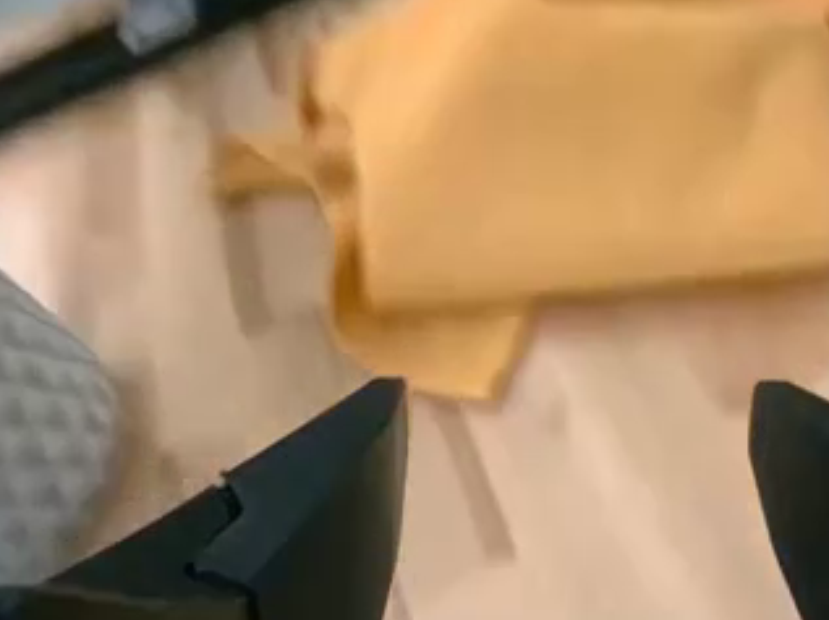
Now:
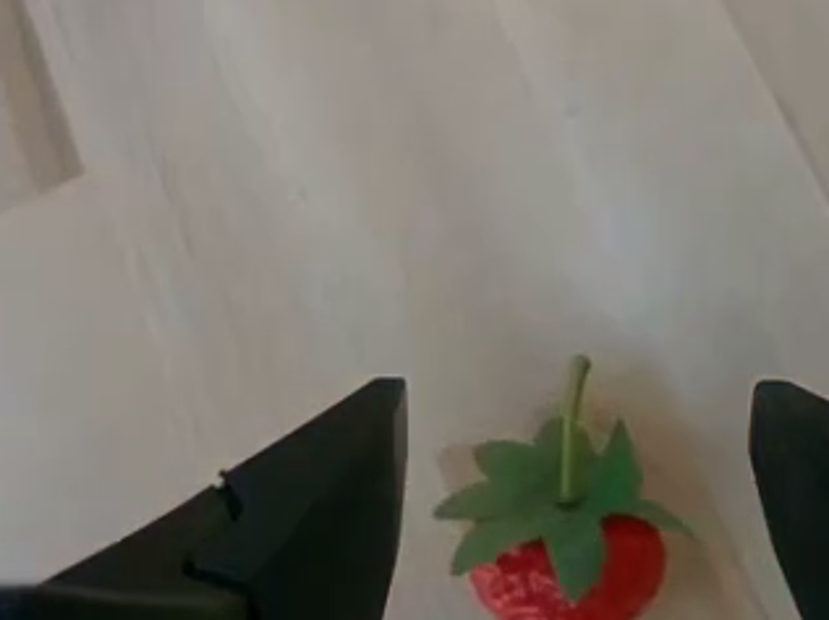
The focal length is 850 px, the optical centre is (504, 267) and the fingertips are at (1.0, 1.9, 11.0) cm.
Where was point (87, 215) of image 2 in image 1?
[523, 589]
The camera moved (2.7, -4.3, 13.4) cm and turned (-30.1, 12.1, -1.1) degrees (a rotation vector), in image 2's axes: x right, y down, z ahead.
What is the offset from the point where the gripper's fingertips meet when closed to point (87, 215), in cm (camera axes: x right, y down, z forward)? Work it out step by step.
Match in image 1: (523, 589)
Lens distortion: small
Corrected for the turn = (523, 589) rotated by (30.1, -12.1, 1.1) degrees = (339, 125)
Parallax in x = 339 - 87 = 252 px
Pixels from centre = 339 - 504 = -165 px
Depth = (focal length * move right - pixels from centre * move ahead) / parallax = (850 * 2.7 - (-165) * 13.4) / 252 = (2295 - (-2211)) / 252 = 4506 / 252 = 17.9 cm
Right of the camera = (x - centre x) * depth / focal length = (87 - 504) * 17.9 / 850 = -8.8 cm
Down from the camera = (y - centre y) * depth / focal length = (215 - 267) * 17.9 / 850 = -1.1 cm
From the fingertips = (right, down, depth) - fingertips = (-8.8, -1.1, 17.9) - (1.0, 1.9, 11.0) = (-9.8, -3.0, 6.9) cm
If I closed now, would that point be between the fingertips? no
